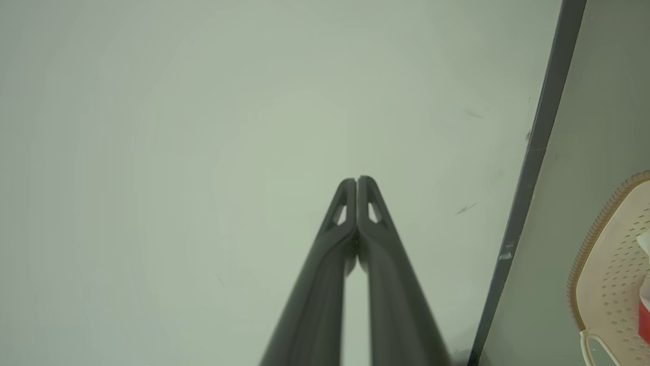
I'm wondering how far the surface at <150, 105> is from the surface at <550, 52>.
27.3 inches
I'm wondering how far the surface at <128, 291> is from the surface at <29, 194>.
12.3 inches
I'm wondering how far the surface at <446, 62> is from the surface at <525, 175>.
13.5 inches
Which is at a greater distance from the camera, the surface at <29, 194> or the surface at <550, 52>?
the surface at <29, 194>
Is the camera closer to the surface at <128, 291> than to the surface at <446, 62>?
no
